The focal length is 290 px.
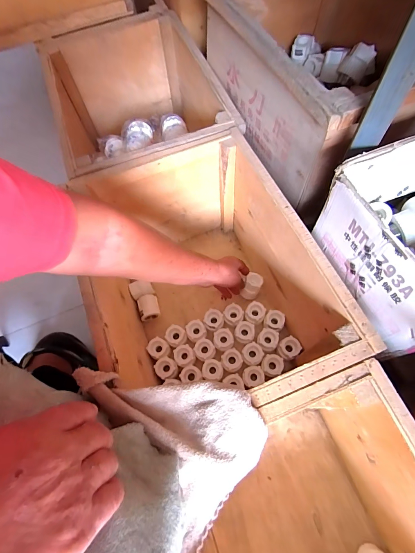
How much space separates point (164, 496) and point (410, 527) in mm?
329

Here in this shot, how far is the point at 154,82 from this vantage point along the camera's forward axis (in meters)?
0.766

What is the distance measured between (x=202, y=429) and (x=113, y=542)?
130mm

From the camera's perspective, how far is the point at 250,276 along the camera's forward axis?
0.602 m

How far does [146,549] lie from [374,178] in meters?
0.426

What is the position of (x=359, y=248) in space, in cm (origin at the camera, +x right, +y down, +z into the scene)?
(17.8, -3.3, 33.6)

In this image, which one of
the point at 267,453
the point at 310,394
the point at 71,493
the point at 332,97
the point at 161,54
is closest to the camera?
the point at 71,493

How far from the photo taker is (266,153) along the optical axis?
52.7cm

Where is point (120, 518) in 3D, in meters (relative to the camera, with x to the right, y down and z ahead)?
(-0.057, 0.160, 0.189)

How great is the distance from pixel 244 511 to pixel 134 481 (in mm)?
370

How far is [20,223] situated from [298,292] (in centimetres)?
39.2

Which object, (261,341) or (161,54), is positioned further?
(161,54)

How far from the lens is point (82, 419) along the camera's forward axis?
199mm

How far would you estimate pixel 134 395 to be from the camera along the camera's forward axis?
0.297 m

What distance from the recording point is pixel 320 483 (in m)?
0.490

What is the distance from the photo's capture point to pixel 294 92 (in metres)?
0.368

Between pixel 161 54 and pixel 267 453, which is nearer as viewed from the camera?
pixel 267 453

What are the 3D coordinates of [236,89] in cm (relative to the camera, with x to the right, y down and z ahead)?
(5.5, -35.8, 54.9)

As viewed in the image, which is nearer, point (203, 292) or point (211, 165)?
point (211, 165)

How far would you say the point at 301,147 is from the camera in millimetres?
428

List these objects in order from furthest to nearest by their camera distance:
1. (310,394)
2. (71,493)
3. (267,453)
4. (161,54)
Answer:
(161,54) → (267,453) → (310,394) → (71,493)

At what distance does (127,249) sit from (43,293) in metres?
0.478

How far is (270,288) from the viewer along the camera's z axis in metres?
0.612
